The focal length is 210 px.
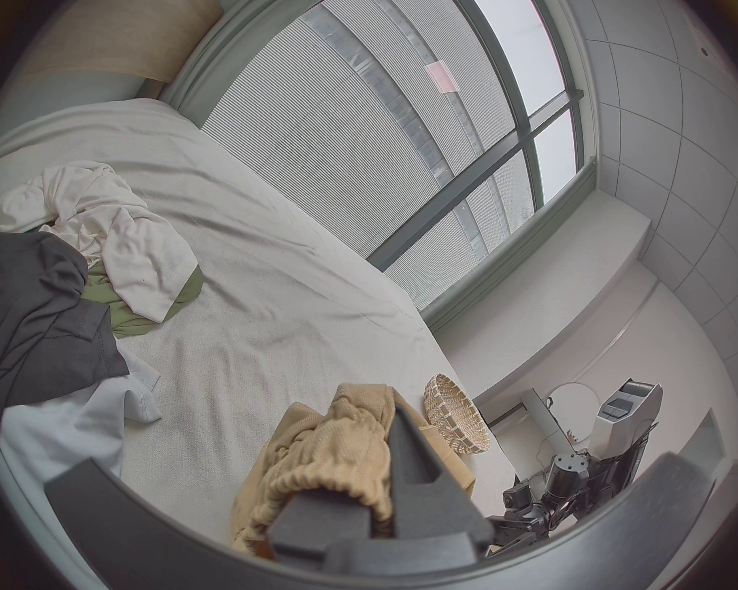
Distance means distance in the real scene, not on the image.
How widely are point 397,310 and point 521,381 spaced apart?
1980 millimetres

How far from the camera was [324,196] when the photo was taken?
44.38 inches

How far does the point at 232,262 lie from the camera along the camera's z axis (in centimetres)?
36.0

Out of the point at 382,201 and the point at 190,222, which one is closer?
the point at 190,222

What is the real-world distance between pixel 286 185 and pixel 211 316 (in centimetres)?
99.6

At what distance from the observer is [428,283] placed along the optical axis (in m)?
1.748

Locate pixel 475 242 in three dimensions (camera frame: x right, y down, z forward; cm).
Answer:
(90.1, -44.4, 161.7)

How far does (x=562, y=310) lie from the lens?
1.424 metres

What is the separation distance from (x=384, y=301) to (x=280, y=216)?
0.578 m

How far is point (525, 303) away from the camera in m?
1.663

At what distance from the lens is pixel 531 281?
168.8cm

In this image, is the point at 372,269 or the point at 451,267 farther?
the point at 451,267

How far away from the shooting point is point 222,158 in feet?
1.987

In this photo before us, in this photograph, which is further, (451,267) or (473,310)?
(473,310)

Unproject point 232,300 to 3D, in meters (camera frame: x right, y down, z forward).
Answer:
(-0.226, 0.009, 0.311)

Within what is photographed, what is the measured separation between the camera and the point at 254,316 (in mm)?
329

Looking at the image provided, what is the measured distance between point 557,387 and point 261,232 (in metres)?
2.835

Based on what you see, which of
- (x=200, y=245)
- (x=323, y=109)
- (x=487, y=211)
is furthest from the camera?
(x=487, y=211)

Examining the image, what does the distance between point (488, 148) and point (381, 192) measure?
90.7 centimetres

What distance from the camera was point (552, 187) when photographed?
146.8 centimetres

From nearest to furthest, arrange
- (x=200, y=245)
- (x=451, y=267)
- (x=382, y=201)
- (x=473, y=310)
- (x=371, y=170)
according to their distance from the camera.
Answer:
(x=200, y=245) < (x=371, y=170) < (x=382, y=201) < (x=451, y=267) < (x=473, y=310)

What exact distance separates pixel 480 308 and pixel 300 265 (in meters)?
1.887

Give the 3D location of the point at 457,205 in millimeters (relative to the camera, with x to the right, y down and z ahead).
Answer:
(613, -624, 1316)
